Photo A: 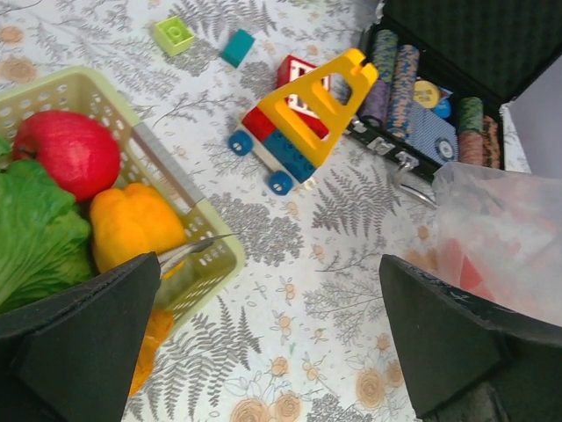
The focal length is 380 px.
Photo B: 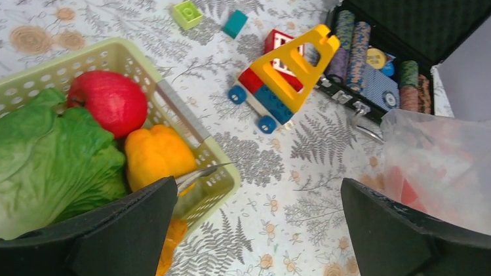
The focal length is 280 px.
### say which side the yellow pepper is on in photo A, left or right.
left

